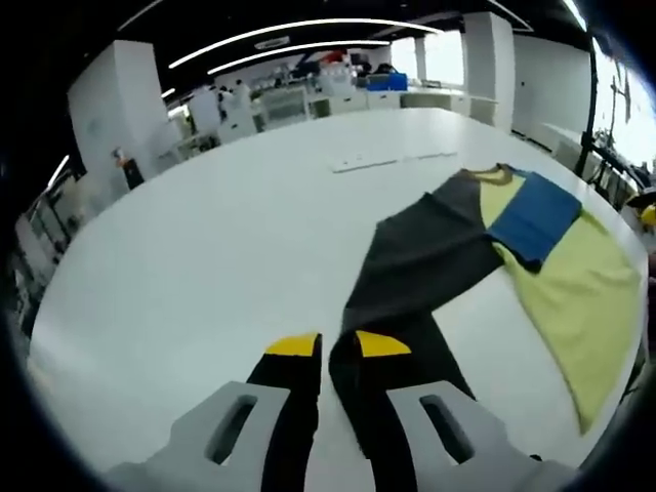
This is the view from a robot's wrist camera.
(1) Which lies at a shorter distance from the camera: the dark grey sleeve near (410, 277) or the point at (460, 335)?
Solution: the point at (460, 335)
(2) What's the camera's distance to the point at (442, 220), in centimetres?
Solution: 24.6 cm
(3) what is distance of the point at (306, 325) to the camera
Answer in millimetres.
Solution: 181 mm
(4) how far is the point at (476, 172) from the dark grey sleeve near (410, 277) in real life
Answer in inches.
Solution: 11.2 in
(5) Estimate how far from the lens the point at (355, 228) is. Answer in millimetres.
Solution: 263 mm
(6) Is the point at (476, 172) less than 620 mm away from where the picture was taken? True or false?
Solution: true
